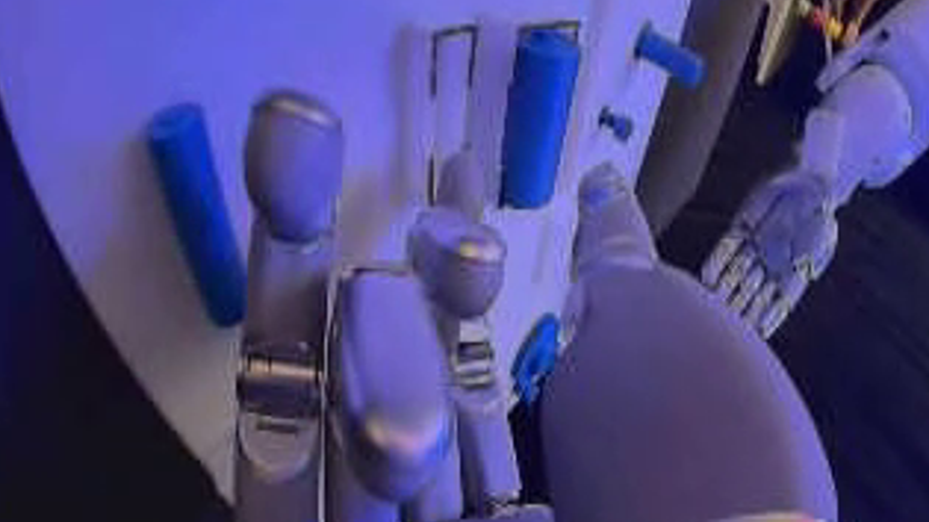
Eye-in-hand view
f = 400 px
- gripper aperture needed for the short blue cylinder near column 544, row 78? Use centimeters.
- Around 3 centimeters
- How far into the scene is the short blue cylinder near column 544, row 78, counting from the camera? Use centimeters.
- Around 14 centimeters
